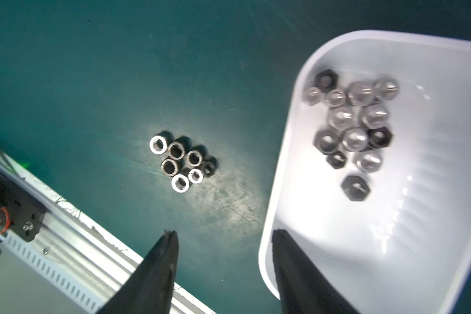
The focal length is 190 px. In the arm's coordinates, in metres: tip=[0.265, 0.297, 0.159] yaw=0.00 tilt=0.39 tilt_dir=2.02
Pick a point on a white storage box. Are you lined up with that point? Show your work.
White storage box: at (415, 241)
Going straight down, the gripper lands at: (241, 171)
Error right in the image ≈ 0.186 m
Error up in the image ≈ -0.055 m
Image right, in the arm's axes = (cos(yaw), sin(yaw)) = (cos(0.00), sin(0.00)) = (1.000, 0.000)
Image up, in the arm's axes = (-sin(yaw), cos(yaw)) = (0.000, 1.000)
Move = error right × image right + error up × image up = 0.186 × (1.000, 0.000) + (-0.055) × (0.000, 1.000) = (0.186, -0.055) m
New position = tip + move = (0.265, 0.297) + (0.186, -0.055) = (0.451, 0.242) m
Length of the move = √(0.186² + (-0.055)²) = 0.194 m
Lined up (within 0.02 m)? 0.194 ≥ 0.02, so no
